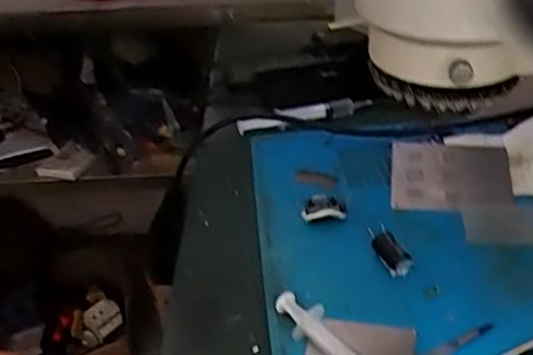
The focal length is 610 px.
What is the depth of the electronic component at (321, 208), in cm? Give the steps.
Edge pixels: (301, 212), (345, 208)
Real size ≈ 3.6 cm
Apparent size = √((345 − 301)² + (212 − 208)²) = 44 px
Distance = focal length × real size ÷ apparent size = 610 × 3.6 ÷ 44 = 49.9 cm
